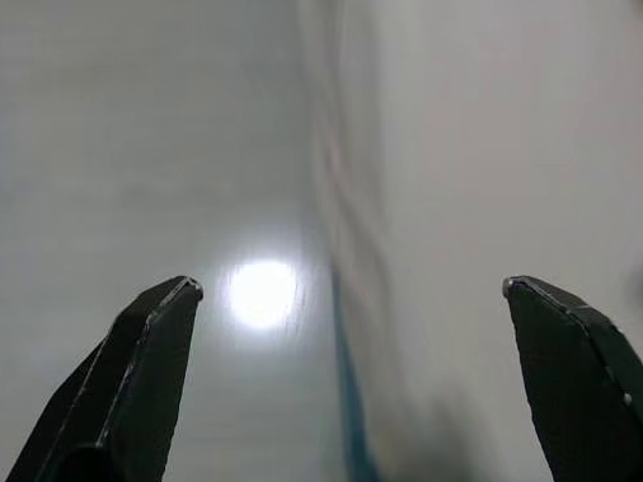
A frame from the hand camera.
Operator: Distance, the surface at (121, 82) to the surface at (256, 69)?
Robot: ~22.2 cm
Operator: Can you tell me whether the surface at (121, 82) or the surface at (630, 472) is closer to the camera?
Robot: That's the surface at (630, 472).
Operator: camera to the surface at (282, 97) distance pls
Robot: It's about 84.5 cm away.
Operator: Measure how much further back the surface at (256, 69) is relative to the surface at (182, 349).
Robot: Depth difference is 75.6 cm.
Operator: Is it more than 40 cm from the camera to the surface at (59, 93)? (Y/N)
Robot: Y
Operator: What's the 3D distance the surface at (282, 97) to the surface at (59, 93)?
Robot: 36.7 cm or so.
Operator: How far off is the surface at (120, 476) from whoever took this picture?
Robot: About 7.3 cm.
